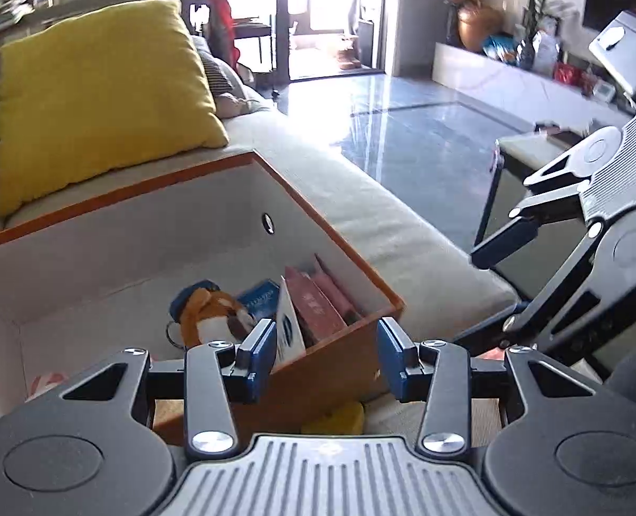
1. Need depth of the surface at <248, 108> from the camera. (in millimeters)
755mm
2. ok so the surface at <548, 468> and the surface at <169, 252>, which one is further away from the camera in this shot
the surface at <169, 252>
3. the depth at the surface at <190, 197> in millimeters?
325mm
